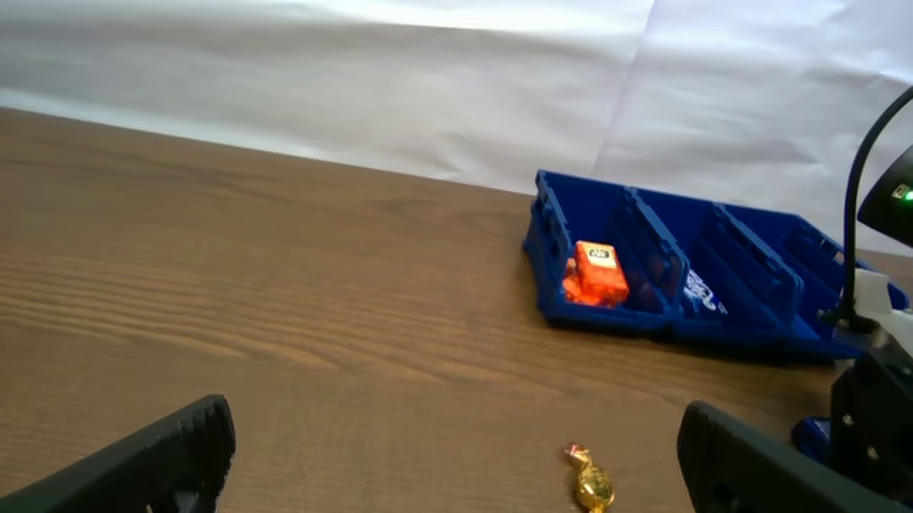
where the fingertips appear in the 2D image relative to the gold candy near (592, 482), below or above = above
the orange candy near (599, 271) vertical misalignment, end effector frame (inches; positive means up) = -4.4
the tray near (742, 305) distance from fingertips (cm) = 42.1
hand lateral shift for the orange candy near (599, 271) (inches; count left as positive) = -4.4
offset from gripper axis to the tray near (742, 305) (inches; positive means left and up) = (-9.9, -6.0)
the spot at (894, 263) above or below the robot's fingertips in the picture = above
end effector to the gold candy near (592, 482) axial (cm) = 11.2
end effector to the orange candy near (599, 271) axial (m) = 0.285
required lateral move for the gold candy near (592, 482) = right
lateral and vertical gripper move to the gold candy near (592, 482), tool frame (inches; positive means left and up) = (-3.0, -6.2)
